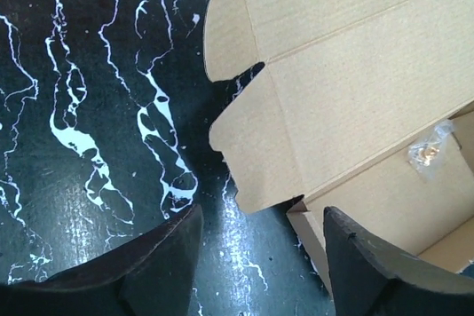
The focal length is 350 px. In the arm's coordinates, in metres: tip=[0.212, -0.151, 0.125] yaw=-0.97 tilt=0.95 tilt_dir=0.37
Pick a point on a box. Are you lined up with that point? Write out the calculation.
Box: pixel (380, 45)
Where the gripper would land, going straight down: (215, 200)
Error right in the picture ≈ 0.085 m
Error up in the picture ≈ 0.098 m
Picture right, in the arm's axes = (cos(yaw), sin(yaw)) = (cos(-0.97), sin(-0.97)) = (0.565, -0.825)
Picture up, in the arm's axes = (-sin(yaw), cos(yaw)) = (0.825, 0.565)
Move = error right · picture right + error up · picture up = 0.085 · (0.565, -0.825) + 0.098 · (0.825, 0.565) = (0.129, -0.015) m
New position = tip + move = (0.212, -0.151) + (0.129, -0.015) = (0.341, -0.166) m
Distance to move = √(0.129² + (-0.015)²) = 0.130 m
Lined up (within 0.02 m)? 0.130 ≥ 0.02, so no
